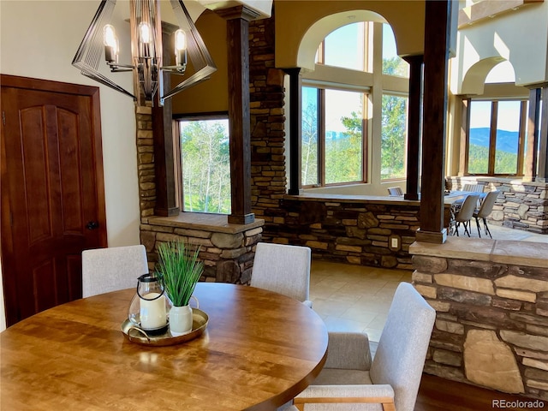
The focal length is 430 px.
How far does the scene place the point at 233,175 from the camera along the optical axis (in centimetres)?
386

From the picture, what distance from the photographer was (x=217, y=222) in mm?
3918

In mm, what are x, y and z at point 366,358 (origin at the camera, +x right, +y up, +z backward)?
(461, -765, -2129)

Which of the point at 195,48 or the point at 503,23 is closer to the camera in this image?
the point at 195,48

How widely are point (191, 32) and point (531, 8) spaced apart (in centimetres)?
754

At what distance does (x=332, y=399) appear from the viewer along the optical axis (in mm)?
1585

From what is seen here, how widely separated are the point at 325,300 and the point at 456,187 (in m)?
6.17

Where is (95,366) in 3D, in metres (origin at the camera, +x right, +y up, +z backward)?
(-0.66, -0.59, -1.57)

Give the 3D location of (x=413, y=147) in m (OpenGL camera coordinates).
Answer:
(1.76, 0.73, -5.37)

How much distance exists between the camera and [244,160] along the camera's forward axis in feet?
12.5

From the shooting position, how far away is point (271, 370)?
1.54m

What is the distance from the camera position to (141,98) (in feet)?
6.81

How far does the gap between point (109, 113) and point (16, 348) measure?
8.48 feet

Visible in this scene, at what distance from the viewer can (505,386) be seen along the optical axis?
8.42 ft

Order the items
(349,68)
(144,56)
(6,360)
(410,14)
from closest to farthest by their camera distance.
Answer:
(6,360) < (144,56) < (410,14) < (349,68)

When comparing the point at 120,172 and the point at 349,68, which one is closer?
the point at 120,172

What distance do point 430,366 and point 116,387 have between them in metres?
2.12

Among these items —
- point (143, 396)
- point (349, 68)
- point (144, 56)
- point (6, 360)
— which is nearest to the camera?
point (143, 396)

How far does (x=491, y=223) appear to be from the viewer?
826 cm

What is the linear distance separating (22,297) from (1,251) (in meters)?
0.41

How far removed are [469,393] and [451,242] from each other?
928 mm

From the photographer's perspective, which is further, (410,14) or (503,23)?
(503,23)

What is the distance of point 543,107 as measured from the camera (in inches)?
286
